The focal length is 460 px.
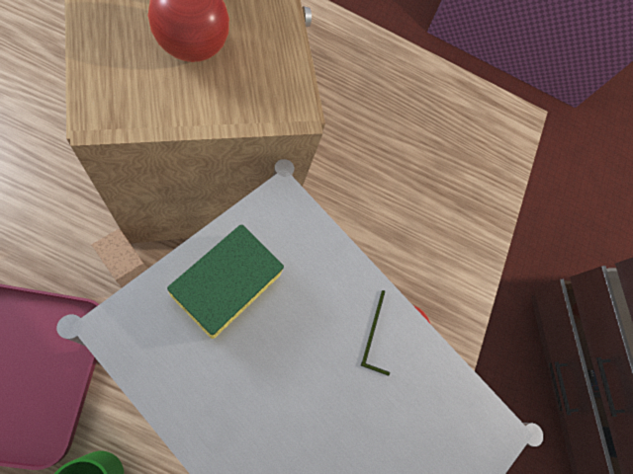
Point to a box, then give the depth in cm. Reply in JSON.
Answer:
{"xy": [119, 257], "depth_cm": 61.4}

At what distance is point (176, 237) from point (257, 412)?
0.38 meters

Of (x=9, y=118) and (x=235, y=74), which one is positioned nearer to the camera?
(x=235, y=74)

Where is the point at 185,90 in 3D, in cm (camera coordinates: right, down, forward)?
(-13.7, -15.4, 48.2)

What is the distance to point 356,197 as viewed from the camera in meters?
0.82

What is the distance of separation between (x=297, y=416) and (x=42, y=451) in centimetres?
40.1

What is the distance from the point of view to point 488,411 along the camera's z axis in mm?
467

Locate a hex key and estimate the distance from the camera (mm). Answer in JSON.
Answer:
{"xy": [371, 338], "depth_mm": 464}

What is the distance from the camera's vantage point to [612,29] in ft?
5.12

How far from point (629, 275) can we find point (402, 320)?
917mm

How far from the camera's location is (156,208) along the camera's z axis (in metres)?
0.61

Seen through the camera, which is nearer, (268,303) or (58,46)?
(268,303)

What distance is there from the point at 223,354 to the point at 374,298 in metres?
0.16

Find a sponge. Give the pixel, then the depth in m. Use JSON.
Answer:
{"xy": [226, 280], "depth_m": 0.425}

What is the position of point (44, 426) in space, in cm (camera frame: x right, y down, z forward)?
(-36.4, 25.3, 61.4)

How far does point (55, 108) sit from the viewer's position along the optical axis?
766mm

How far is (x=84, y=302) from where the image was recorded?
0.67 metres

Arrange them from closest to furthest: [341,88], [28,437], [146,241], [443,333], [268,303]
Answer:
[268,303] < [28,437] < [146,241] < [443,333] < [341,88]

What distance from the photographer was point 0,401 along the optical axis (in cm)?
61.3

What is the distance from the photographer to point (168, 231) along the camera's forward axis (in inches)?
27.40
